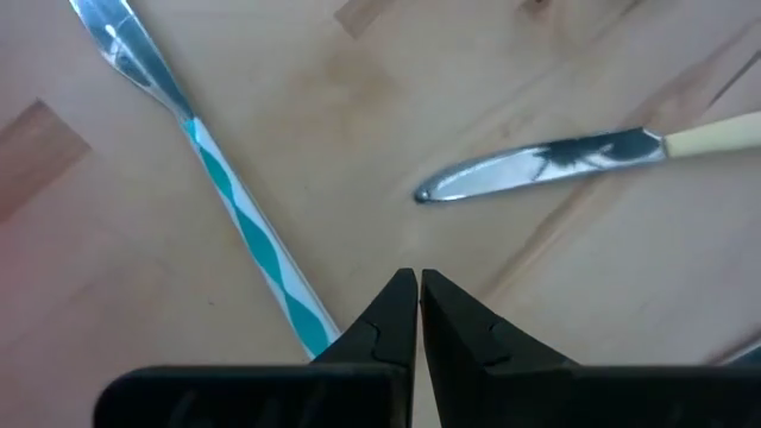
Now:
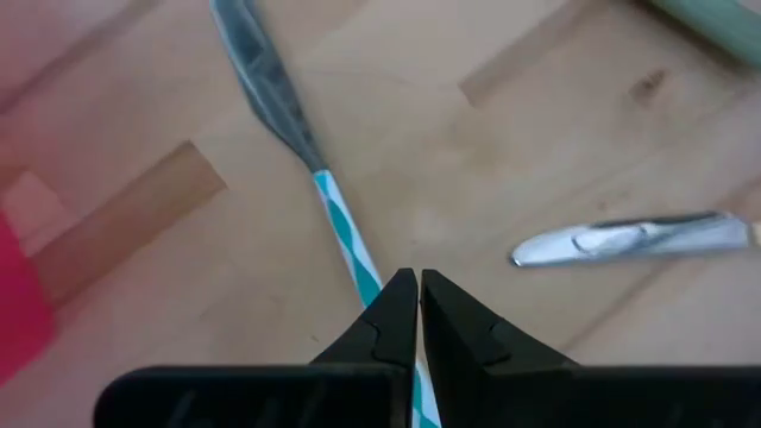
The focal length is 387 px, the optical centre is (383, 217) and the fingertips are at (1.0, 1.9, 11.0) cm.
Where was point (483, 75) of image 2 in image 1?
[359, 2]
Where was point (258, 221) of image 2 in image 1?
[130, 181]
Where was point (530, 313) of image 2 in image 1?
[442, 255]
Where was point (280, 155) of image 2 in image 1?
[145, 106]
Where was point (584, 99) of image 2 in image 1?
[472, 19]
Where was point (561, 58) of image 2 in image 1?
out of view
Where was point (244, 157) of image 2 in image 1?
[105, 114]
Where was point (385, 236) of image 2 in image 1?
[273, 183]
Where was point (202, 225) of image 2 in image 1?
[67, 193]
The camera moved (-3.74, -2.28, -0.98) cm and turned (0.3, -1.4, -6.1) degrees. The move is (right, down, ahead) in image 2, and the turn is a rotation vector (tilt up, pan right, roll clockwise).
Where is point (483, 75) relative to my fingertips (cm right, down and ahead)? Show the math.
Same point in image 1: (359, 2)
Lens distortion: small
Without the rotation = (359, 2) rotated by (-0.3, 1.4, 6.1) degrees = (391, 4)
Parallax in x = 391 - 483 = -92 px
Pixels from centre = 391 - 383 = 8 px
Depth = (focal length * move right - pixels from centre * move ahead) / parallax = (387 * (-3.74) - 8 * (-0.98)) / (-92) = (-1447.38 - (-7.84)) / (-92) = -1439.54 / (-92) = 15.6 cm
Right of the camera = (x - centre x) * depth / focal length = (483 - 383) * 15.6 / 387 = 4.0 cm
Down from the camera = (y - centre y) * depth / focal length = (75 - 217) * 15.6 / 387 = -5.7 cm
Offset = (right, down, depth) - fingertips = (4.0, -5.7, 15.6) - (1.0, 1.9, 11.0) = (3.0, -7.6, 4.6) cm
If I closed now, would that point be between the fingertips? no
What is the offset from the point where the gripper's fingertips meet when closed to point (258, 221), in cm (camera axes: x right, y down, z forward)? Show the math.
Same point in image 1: (130, 181)
Lens distortion: small
Without the rotation = (130, 181) rotated by (-0.3, 1.4, 6.1) degrees = (148, 158)
Parallax in x = 148 - 258 = -110 px
Pixels from centre = 148 - 383 = -235 px
Depth = (focal length * move right - pixels from centre * move ahead) / parallax = (387 * (-3.74) - (-235) * (-0.98)) / (-110) = (-1447.38 - 230.3) / (-110) = -1677.68 / (-110) = 15.3 cm
Right of the camera = (x - centre x) * depth / focal length = (258 - 383) * 15.3 / 387 = -4.9 cm
Down from the camera = (y - centre y) * depth / focal length = (221 - 217) * 15.3 / 387 = 0.2 cm
Offset = (right, down, depth) - fingertips = (-4.9, 0.2, 15.3) - (1.0, 1.9, 11.0) = (-5.9, -1.7, 4.3) cm
If I closed now, would that point be between the fingertips? no
